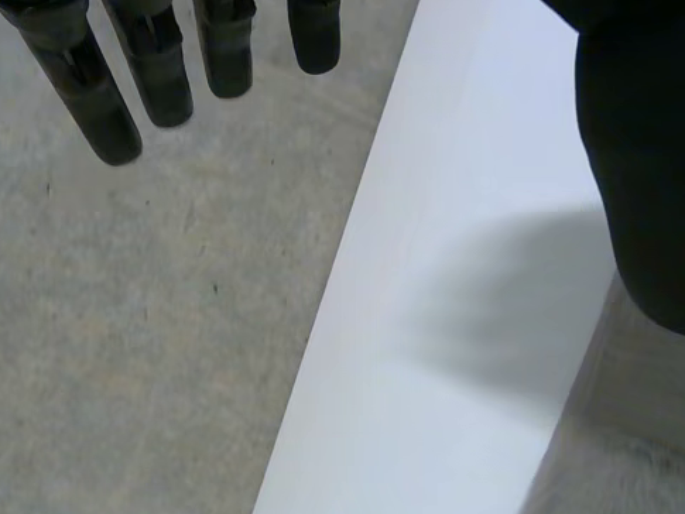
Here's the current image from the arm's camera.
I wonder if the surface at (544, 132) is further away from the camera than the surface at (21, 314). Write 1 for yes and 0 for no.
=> 0
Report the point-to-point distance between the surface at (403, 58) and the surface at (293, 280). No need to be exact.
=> Around 25 cm
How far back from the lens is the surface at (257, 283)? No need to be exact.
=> Around 52 cm
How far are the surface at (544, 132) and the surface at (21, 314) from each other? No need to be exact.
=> Around 43 cm
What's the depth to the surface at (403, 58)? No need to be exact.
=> Around 56 cm
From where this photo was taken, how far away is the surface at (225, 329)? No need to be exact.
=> Around 51 cm
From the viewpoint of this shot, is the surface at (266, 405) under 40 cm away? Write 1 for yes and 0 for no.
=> 0
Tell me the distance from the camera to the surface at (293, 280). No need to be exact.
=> Around 53 cm
